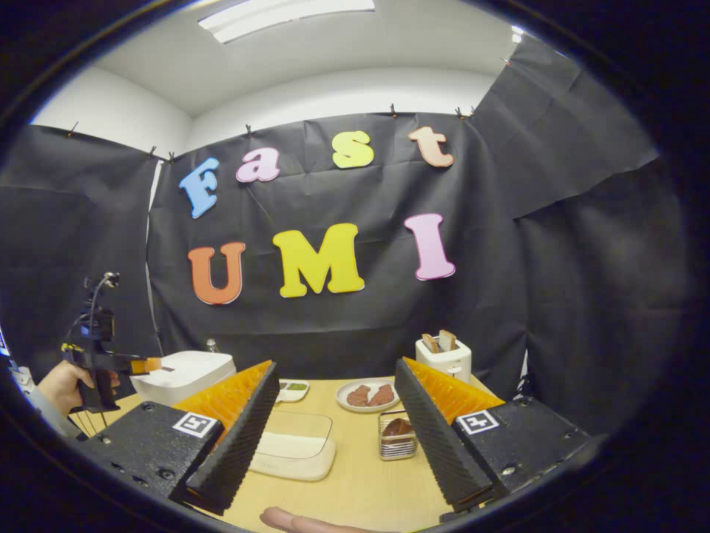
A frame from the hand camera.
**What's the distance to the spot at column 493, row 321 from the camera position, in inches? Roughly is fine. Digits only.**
36

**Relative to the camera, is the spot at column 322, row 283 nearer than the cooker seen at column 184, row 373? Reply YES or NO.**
NO

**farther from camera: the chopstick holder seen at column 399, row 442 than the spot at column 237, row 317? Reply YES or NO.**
NO

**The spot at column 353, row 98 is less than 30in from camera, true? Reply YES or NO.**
NO

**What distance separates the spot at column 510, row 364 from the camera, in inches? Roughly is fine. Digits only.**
34

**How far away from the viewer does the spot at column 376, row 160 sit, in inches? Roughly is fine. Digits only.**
40

